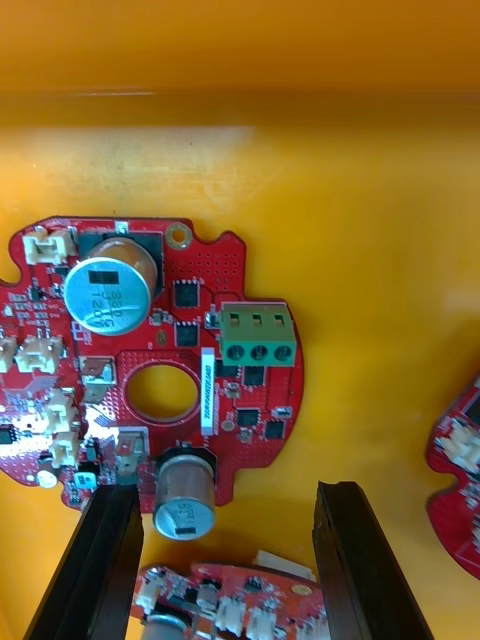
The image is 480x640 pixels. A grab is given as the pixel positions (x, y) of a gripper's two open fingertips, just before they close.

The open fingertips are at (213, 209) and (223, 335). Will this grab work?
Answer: No

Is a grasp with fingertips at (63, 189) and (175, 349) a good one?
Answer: Yes

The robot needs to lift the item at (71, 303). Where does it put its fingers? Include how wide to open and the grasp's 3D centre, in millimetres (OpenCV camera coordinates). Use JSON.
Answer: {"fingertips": [[36, 226], [196, 321]], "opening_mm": 39, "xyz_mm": [-24, -7, 85]}

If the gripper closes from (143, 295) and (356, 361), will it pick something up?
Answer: No

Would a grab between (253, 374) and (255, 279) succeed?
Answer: Yes

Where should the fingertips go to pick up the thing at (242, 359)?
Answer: [[254, 389], [258, 260]]

